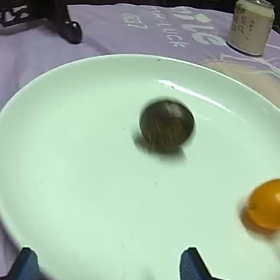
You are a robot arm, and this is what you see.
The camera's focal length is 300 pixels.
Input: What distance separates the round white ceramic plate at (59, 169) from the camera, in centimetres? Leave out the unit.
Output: 20.6
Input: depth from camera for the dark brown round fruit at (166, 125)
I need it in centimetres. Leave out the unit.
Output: 22.3
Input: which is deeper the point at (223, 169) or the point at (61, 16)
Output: point at (61, 16)
